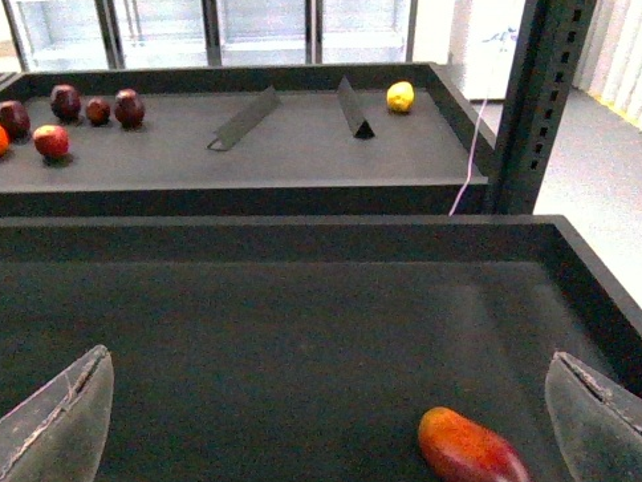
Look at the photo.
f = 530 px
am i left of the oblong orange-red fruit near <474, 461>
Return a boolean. true
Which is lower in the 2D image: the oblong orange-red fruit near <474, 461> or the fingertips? In the 2D image, the oblong orange-red fruit near <474, 461> appears lower than the fingertips.
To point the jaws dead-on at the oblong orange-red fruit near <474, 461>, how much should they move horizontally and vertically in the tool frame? It's 16.3 centimeters to the right and 33.4 centimeters down in the gripper's frame.
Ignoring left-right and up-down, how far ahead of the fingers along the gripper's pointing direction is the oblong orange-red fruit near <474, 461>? Something like 24.2 centimeters.
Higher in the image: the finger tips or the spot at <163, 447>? In the image, the finger tips appear higher than the spot at <163, 447>.
